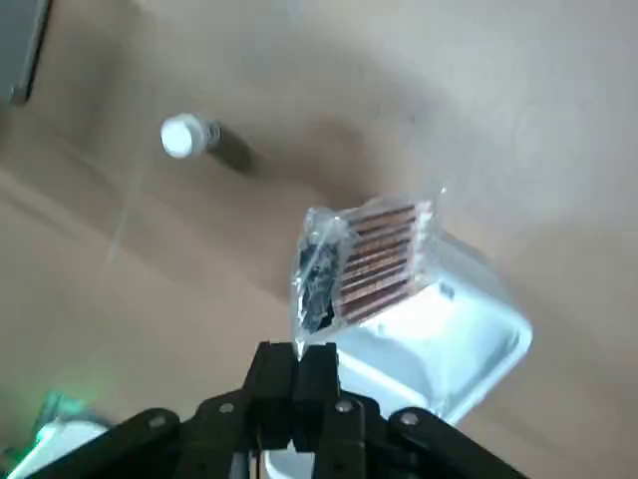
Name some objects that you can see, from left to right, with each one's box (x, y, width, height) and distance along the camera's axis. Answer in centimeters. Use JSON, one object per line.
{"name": "white plastic object", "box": [8, 420, 99, 59], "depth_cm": 56.7}
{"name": "bottle with white cap", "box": [161, 114, 92, 58], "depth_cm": 33.1}
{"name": "white plastic object", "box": [161, 114, 58, 45], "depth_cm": 33.1}
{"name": "white plastic tray", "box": [265, 236, 267, 243], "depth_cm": 39.8}

